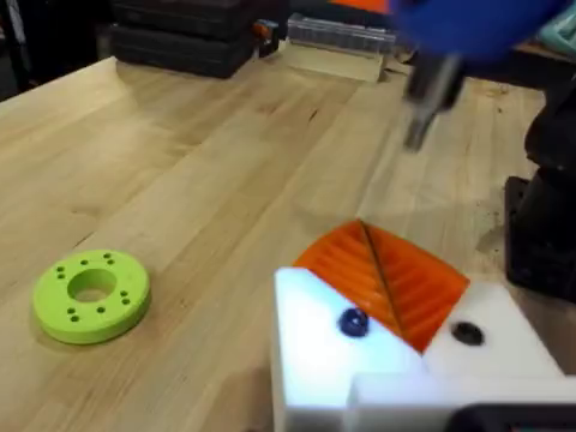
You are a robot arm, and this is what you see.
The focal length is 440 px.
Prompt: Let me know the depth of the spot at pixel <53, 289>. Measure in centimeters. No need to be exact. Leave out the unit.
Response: 33

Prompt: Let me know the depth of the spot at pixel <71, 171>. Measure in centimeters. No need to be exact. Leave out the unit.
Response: 50

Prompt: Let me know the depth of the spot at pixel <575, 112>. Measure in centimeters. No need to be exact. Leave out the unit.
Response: 39

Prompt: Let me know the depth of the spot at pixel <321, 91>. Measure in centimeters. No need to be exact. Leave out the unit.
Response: 77

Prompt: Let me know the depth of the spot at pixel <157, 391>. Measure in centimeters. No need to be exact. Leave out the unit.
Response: 30

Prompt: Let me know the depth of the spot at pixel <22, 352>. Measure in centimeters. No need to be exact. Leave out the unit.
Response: 31

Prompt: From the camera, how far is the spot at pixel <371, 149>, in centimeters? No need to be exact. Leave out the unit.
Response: 62

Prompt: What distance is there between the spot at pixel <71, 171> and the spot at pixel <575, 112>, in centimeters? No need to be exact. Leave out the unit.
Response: 51

